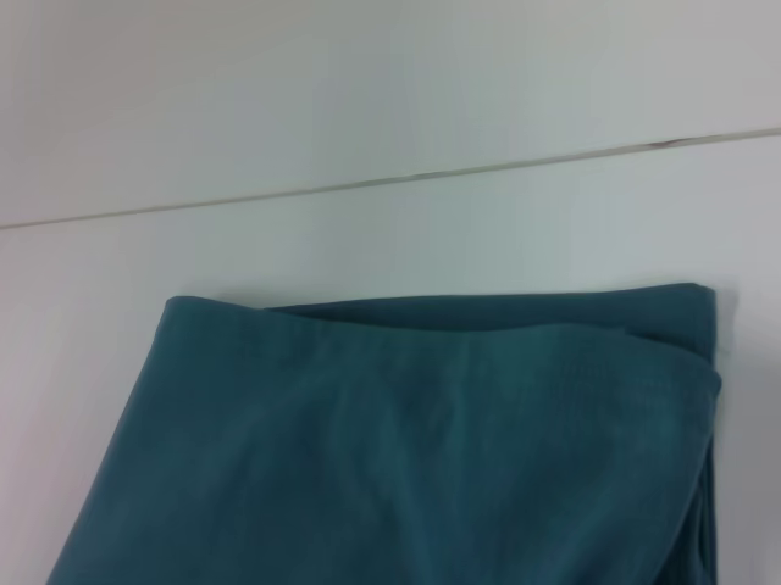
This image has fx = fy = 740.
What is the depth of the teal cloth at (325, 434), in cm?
28.9
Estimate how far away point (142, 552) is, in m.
0.275
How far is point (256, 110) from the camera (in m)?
0.438
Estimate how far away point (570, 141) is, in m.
0.328
